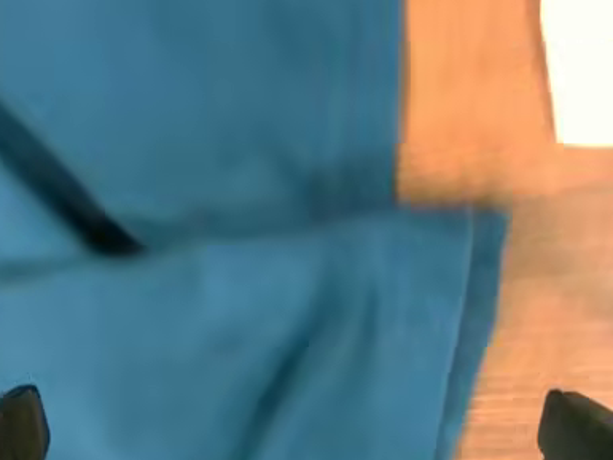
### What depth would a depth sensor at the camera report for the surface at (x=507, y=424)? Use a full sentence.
Measured from the camera, the surface at (x=507, y=424) is 19.2 cm away.

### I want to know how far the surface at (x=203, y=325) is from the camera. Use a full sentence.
The surface at (x=203, y=325) appears at a camera distance of 22.1 cm.

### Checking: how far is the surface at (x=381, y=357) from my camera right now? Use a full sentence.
From the viewpoint of this photo, the surface at (x=381, y=357) is 20.1 cm away.

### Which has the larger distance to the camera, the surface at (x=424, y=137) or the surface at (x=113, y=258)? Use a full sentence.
Seen from the camera, of the surface at (x=424, y=137) and the surface at (x=113, y=258) the further one is the surface at (x=113, y=258).

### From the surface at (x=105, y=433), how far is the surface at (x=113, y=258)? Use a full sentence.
The distance separating the surface at (x=105, y=433) and the surface at (x=113, y=258) is roughly 8.8 cm.

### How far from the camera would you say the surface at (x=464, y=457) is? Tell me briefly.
The depth of the surface at (x=464, y=457) is 19.9 cm.

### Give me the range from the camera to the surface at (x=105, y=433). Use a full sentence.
Along the camera's viewing axis, the surface at (x=105, y=433) is 24.6 cm out.

